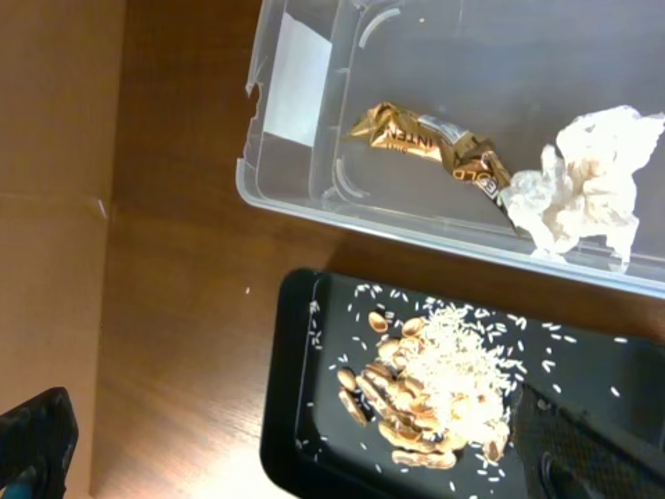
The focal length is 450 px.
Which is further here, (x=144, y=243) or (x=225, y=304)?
(x=144, y=243)

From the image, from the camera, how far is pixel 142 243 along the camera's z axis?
0.503m

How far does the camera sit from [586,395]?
11.79 inches

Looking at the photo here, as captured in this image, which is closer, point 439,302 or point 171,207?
point 439,302

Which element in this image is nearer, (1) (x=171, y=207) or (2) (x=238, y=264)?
(2) (x=238, y=264)

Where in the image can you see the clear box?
(311, 180)

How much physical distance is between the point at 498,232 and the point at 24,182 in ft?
1.480

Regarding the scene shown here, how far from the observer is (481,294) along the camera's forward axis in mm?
332

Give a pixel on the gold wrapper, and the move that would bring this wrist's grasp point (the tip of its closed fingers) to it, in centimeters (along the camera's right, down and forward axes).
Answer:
[428, 139], offset (7.4, -10.9, 21.9)

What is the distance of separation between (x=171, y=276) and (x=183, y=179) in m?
0.107

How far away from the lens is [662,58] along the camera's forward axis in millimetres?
278

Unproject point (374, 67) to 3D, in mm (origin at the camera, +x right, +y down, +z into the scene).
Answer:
(33, -145, 360)

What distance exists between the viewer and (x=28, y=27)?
0.417 meters

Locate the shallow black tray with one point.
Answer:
(297,362)

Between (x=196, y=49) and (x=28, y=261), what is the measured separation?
28.8cm

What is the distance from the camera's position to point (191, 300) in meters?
0.467

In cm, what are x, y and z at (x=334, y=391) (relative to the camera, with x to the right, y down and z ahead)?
(0.1, 12.1, 38.6)

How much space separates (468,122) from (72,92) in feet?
1.354

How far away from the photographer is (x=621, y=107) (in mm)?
259

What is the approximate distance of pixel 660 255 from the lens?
0.919 ft
